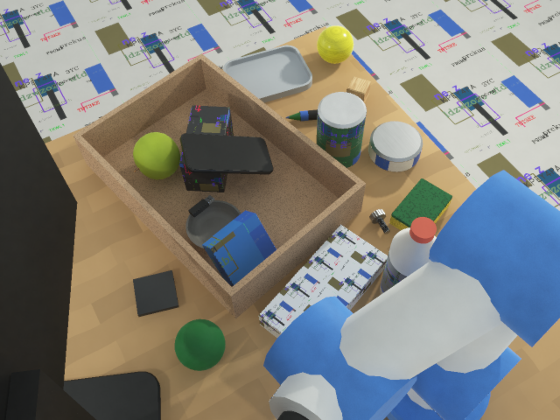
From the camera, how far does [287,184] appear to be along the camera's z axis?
973mm

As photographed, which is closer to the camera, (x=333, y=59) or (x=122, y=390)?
(x=122, y=390)

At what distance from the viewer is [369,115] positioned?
1.05 metres

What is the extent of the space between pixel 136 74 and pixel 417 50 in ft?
3.07

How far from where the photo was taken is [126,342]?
83.8 cm

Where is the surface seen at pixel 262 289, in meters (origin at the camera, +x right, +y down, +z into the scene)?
(-0.024, 0.112, 0.855)

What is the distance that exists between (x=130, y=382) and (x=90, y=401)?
0.06 metres

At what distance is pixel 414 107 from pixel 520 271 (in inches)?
56.67

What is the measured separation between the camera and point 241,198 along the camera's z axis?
0.96m

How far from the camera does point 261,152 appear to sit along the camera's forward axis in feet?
3.10

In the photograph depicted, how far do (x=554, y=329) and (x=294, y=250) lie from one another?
0.37 metres

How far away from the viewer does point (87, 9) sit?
216.3 cm

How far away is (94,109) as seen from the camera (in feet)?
6.23

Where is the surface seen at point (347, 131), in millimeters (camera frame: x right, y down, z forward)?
(102, -118, 907)

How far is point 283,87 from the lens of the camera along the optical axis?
108.9 centimetres

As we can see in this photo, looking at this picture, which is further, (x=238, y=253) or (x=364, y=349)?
(x=238, y=253)

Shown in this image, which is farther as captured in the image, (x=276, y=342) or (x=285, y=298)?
(x=285, y=298)
